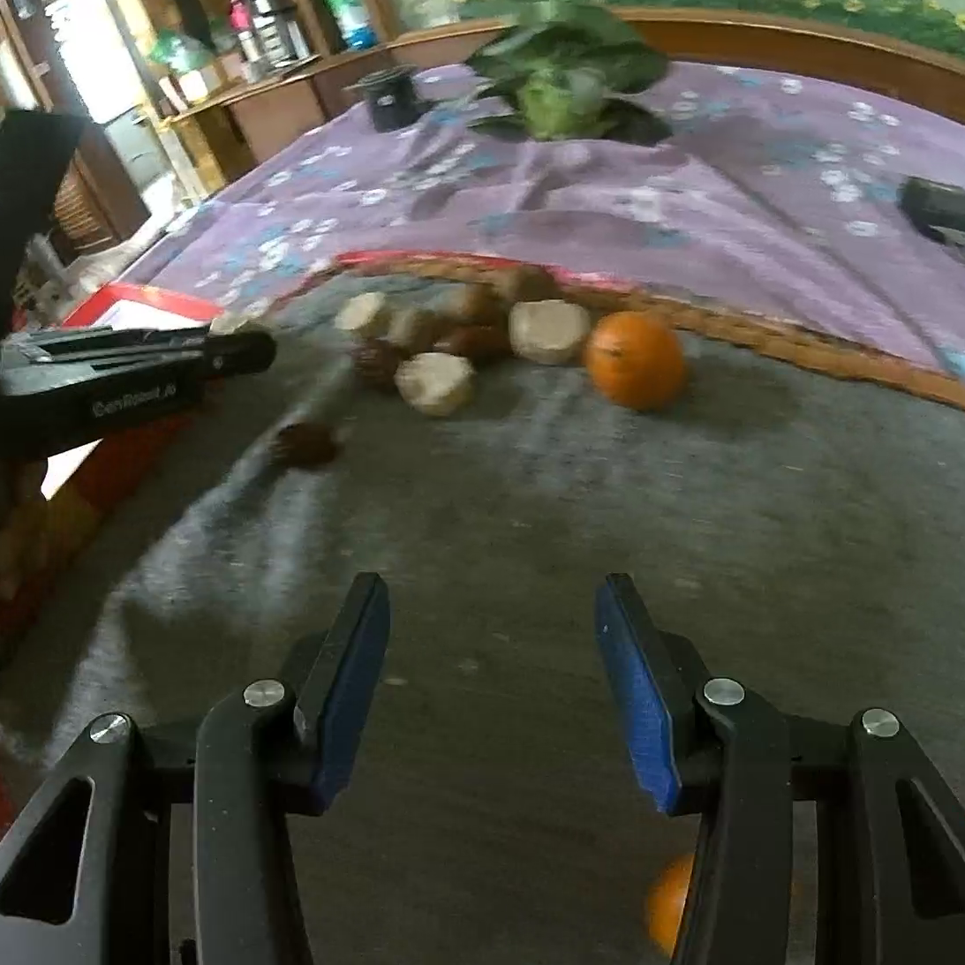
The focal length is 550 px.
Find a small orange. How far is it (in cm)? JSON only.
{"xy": [633, 351], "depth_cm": 17.5}
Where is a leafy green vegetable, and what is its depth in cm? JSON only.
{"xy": [564, 56], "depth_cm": 31.0}
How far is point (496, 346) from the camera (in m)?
0.22
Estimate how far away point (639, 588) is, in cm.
15.6
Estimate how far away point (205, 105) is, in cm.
145.0
